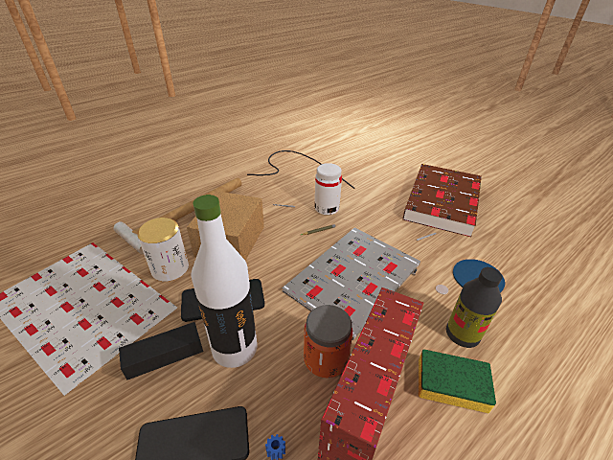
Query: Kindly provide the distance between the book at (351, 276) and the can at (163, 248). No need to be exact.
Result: Roughly 37 centimeters
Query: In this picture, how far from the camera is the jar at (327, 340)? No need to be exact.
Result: Roughly 52 centimeters
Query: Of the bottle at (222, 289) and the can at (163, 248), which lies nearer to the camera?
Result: The bottle
